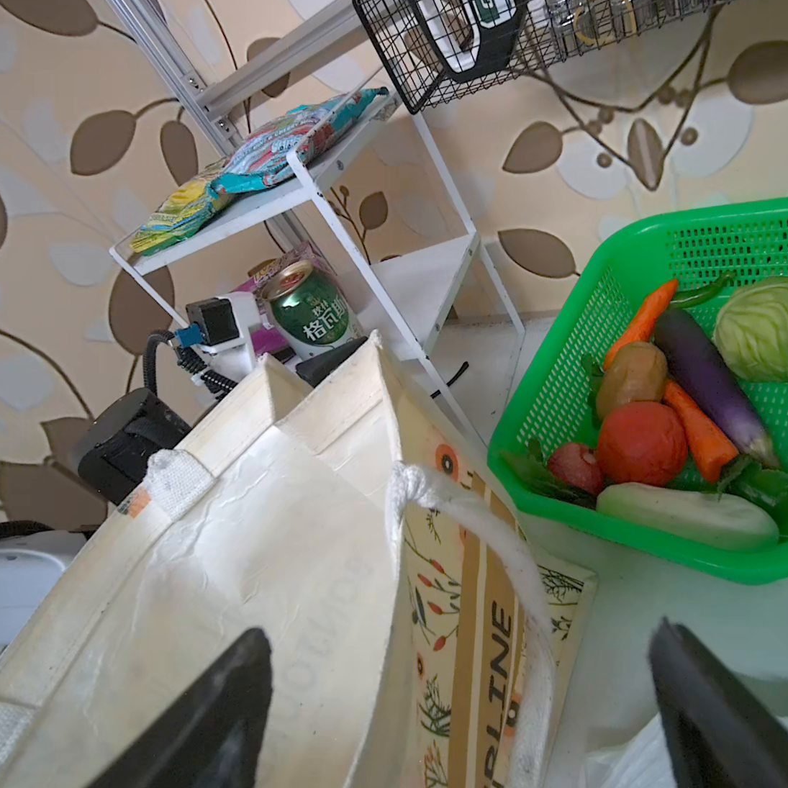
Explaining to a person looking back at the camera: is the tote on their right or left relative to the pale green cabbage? Right.
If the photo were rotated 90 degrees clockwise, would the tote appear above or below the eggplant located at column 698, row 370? Above.
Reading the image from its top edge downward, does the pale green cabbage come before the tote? Yes.
